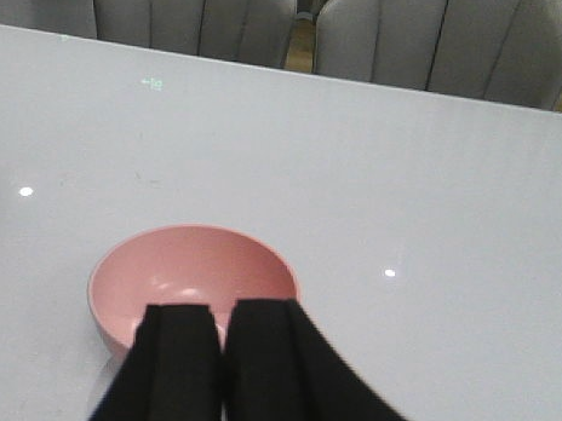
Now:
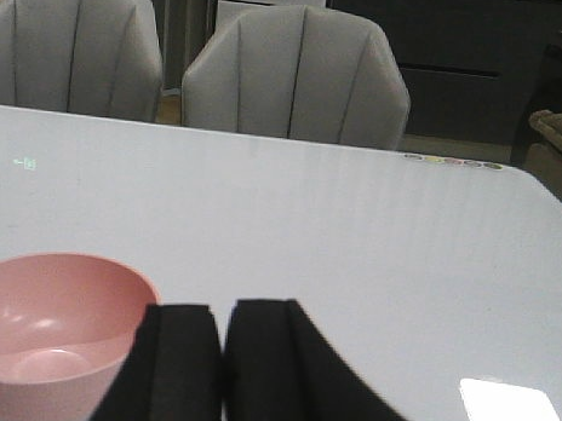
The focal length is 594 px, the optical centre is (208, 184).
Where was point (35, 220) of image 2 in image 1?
[174, 177]
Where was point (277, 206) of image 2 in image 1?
[416, 173]
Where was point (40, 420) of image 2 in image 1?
hidden
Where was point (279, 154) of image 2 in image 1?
[420, 111]
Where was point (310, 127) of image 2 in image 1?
[455, 71]
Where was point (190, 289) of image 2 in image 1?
[323, 263]
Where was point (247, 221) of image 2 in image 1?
[383, 190]
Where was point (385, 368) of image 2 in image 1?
[527, 370]
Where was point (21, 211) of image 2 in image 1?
[160, 166]
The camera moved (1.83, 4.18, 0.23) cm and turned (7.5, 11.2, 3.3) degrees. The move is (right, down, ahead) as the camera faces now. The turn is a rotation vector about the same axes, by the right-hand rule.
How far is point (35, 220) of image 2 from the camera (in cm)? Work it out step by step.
Same point in image 1: (174, 177)
Lens distortion: small
Without the rotation = (174, 177) rotated by (-7.5, -11.2, -3.3) degrees = (56, 262)
Disparity in y = 262 − 220 = 42 px
Pixels from centre = 262 − 184 = 78 px
Depth = (focal length × move down − pixels from centre × move ahead) / disparity = (594 × 4.18 − 78 × 0.23) / 42 = (2482.92 − 17.94) / 42 = 2464.98 / 42 = 58.7 cm
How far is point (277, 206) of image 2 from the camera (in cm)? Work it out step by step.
Same point in image 1: (416, 173)
Lens distortion: small
Without the rotation = (416, 173) rotated by (-7.5, -11.2, -3.3) degrees = (294, 242)
Disparity in y = 242 − 206 = 36 px
Pixels from centre = 242 − 184 = 58 px
Depth = (focal length × move down − pixels from centre × move ahead) / disparity = (594 × 4.18 − 58 × 0.23) / 36 = (2482.92 − 13.34) / 36 = 2469.58 / 36 = 68.6 cm
